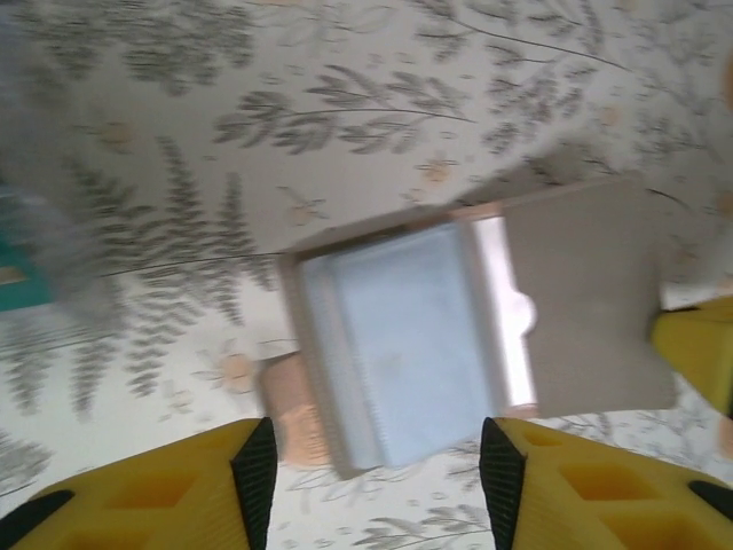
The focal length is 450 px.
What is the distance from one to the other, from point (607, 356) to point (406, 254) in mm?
101

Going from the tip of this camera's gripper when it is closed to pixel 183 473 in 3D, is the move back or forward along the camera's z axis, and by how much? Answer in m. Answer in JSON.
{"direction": "back", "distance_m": 0.024}

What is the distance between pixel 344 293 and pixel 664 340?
5.21 inches

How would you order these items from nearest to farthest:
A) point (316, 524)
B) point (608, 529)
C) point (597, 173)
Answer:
point (608, 529) < point (316, 524) < point (597, 173)

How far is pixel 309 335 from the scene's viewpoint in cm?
19.0

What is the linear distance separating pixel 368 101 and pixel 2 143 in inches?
5.29

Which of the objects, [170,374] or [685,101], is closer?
[170,374]

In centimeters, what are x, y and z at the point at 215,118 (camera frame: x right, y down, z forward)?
(-6.0, -6.1, 17.2)

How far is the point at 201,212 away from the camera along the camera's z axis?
17.4 cm

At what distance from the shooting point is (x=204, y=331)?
0.178 metres

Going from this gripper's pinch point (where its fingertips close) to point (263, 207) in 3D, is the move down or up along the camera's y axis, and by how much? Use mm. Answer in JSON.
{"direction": "up", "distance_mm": 62}

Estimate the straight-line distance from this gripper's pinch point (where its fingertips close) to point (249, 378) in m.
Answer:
0.106

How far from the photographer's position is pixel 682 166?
23.6 cm

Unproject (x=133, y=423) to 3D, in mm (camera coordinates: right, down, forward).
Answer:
(-93, 58, 174)

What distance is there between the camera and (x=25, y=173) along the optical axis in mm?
156

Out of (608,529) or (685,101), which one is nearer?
(608,529)

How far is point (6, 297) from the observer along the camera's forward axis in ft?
0.459

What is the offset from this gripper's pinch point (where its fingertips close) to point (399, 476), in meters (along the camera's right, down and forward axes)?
(0.012, 0.060, 0.115)

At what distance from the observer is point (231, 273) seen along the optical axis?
17.9cm

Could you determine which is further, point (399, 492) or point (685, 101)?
point (685, 101)

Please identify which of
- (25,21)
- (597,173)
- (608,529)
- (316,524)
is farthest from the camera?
(597,173)

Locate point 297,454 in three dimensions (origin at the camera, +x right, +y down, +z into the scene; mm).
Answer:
(-32, 78, 194)

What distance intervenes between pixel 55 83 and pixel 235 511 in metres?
0.163

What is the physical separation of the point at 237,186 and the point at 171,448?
0.121m

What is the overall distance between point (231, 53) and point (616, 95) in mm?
183

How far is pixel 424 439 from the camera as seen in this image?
20.0cm

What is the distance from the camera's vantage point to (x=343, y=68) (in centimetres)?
18.3
